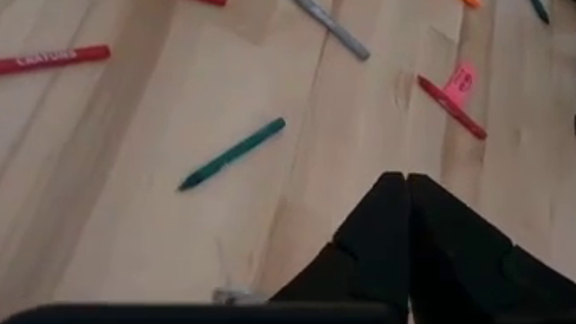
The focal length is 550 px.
Where is the green crayon at pixel <234, 153> left-right relative to the gripper fingers, and how far? Measure in mm.
98 to the left
How far ahead, along the approach direction, is the green crayon at pixel <234, 153> from the gripper fingers? Measure in mm.
239
